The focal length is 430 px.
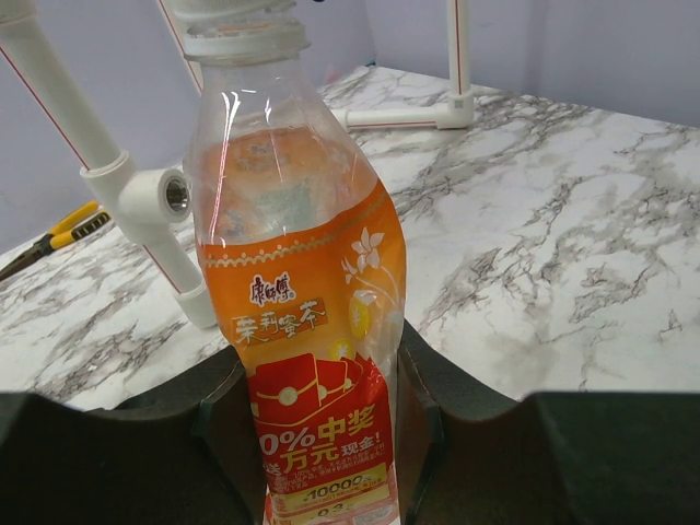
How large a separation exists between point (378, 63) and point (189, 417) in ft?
2.999

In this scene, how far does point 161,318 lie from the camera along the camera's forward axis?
425 mm

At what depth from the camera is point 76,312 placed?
45.7 centimetres

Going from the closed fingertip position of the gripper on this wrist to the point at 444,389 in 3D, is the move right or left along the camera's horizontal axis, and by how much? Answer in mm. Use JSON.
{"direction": "right", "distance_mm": 24}

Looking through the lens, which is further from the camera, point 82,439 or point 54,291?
point 54,291

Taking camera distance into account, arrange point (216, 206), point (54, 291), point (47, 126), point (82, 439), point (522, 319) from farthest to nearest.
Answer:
1. point (47, 126)
2. point (54, 291)
3. point (522, 319)
4. point (216, 206)
5. point (82, 439)

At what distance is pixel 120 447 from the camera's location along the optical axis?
4.7cm

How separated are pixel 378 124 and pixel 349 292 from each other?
1.819ft

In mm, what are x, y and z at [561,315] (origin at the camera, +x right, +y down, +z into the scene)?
(165, 38, 339)

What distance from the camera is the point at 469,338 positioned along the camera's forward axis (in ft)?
1.115

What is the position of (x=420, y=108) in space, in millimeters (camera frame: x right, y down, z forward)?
(92, -219, 590)

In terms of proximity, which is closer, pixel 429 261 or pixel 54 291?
pixel 429 261

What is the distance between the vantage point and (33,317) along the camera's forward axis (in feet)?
1.527

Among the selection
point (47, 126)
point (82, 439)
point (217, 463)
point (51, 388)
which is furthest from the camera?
point (47, 126)

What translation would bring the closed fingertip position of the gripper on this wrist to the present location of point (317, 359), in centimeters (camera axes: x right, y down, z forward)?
(-0.2, 0.3, -4.5)

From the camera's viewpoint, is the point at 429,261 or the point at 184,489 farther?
the point at 429,261

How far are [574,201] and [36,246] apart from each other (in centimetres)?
65.0

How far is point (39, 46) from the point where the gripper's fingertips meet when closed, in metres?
0.231

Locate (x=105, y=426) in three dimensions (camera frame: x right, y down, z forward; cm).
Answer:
(-2.5, 1.6, 4.3)

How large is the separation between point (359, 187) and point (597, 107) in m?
0.631

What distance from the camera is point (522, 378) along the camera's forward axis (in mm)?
307

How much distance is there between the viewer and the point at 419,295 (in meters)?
0.383

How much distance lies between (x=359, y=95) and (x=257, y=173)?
693 millimetres

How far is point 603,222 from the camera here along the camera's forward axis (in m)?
0.404

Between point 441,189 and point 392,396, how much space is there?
0.408 meters

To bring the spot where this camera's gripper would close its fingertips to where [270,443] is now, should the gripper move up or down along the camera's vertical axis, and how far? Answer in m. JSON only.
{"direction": "down", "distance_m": 0.024}

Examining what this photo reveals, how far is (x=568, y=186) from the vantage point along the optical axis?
17.83 inches
